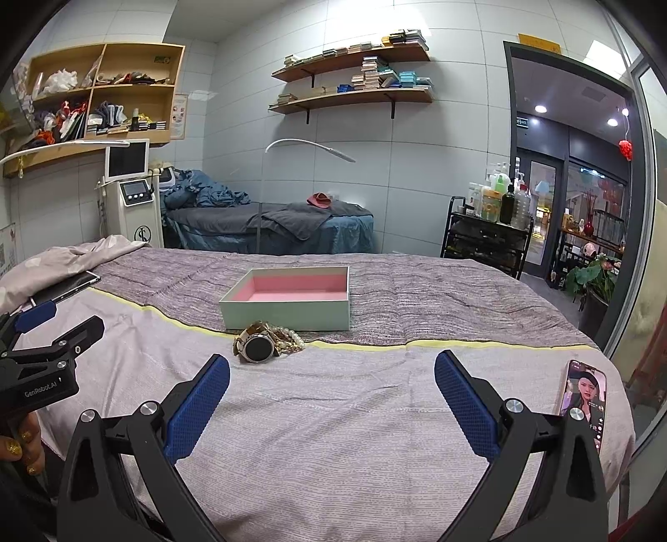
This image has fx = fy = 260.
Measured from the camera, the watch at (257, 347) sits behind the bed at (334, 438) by 109 mm.
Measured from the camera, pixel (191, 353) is 308 mm away.
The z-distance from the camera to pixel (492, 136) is 1052 mm.
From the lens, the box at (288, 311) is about 361 mm away.
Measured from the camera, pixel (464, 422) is 75 mm away.
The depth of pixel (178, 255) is 718 mm.
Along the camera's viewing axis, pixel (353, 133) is 1522 mm out.
